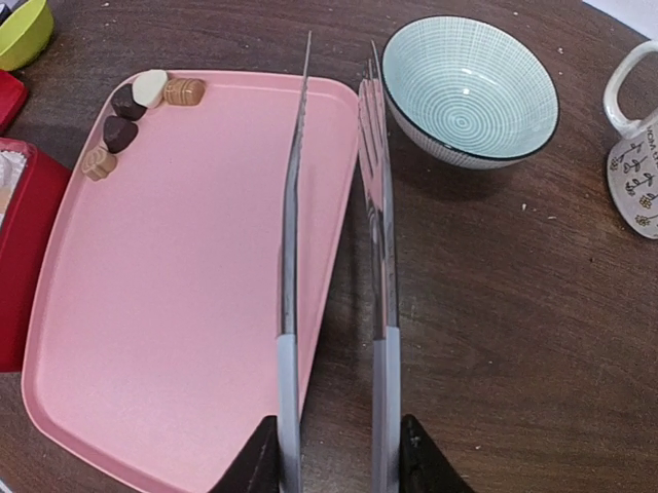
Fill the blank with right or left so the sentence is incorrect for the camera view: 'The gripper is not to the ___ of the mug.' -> Left
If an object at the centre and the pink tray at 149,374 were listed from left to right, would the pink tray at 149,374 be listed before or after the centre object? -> Before
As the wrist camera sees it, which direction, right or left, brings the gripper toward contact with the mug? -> Right
